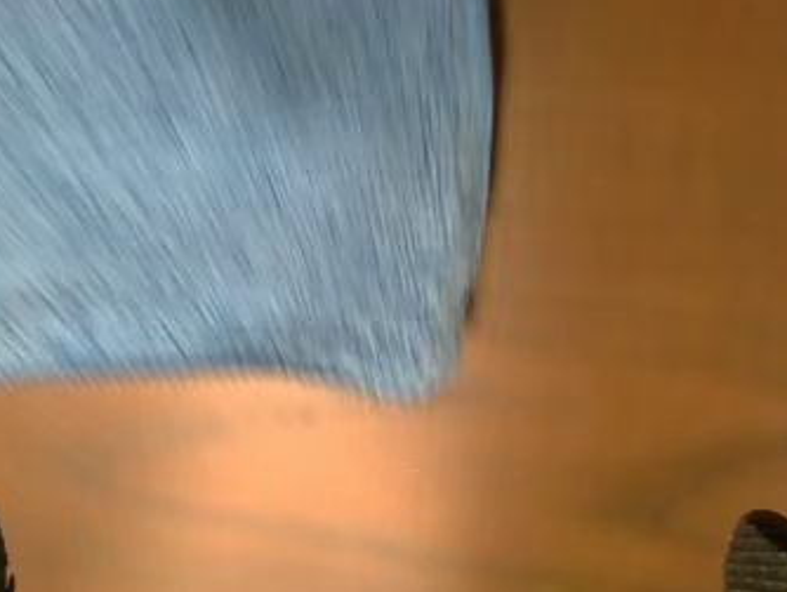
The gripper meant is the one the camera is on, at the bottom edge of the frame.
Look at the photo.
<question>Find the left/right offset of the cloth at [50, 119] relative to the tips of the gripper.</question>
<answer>0.053 meters to the left</answer>
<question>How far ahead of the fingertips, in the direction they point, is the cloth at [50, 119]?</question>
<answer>roughly 0.060 meters</answer>
